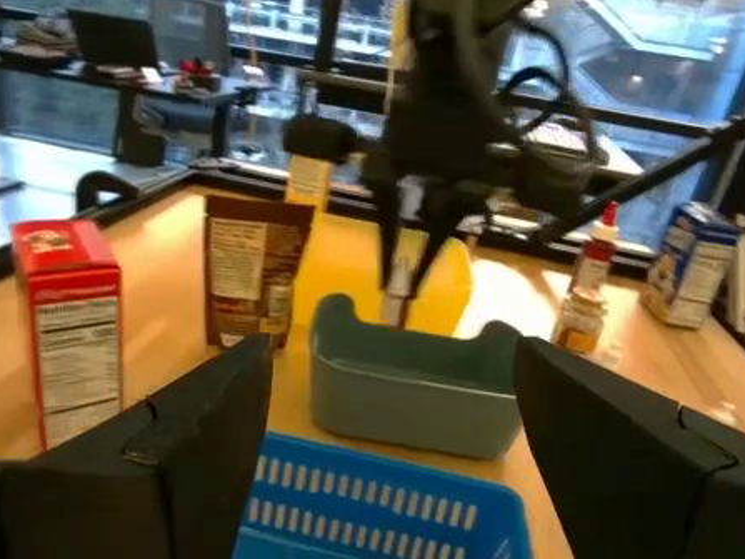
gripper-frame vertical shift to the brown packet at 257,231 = Down: 2.2 inches.
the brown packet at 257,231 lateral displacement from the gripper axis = Left: 2.8 inches.
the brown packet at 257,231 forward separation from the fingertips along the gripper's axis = 10.9 inches.
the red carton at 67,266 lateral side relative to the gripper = Left.
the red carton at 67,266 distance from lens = 10.0 inches.
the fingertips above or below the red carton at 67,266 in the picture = Below.
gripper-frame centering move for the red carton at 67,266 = Left: 5.5 inches and down: 1.3 inches.
